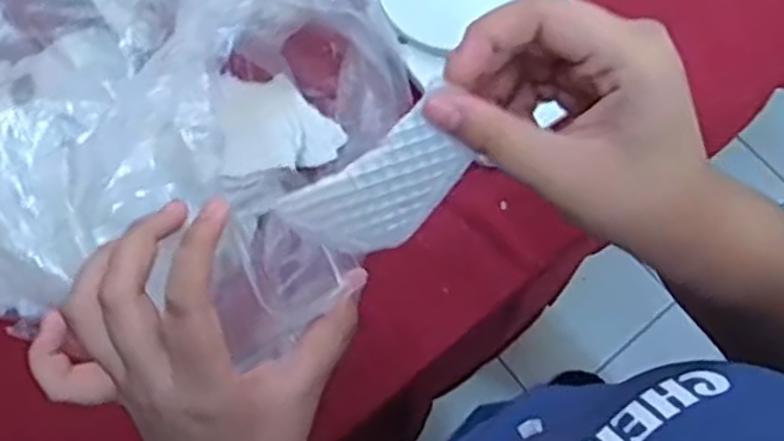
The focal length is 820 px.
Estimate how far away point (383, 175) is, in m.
0.311
